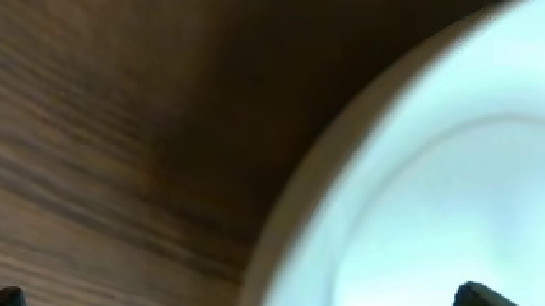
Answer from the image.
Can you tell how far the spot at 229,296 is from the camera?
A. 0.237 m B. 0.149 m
B
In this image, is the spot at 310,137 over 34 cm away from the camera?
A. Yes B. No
B
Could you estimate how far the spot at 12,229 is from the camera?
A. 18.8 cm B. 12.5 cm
B
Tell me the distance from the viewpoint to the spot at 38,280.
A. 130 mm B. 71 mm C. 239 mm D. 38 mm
A
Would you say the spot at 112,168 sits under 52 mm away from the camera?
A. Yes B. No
B
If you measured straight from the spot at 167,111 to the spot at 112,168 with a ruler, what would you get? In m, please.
0.019 m.
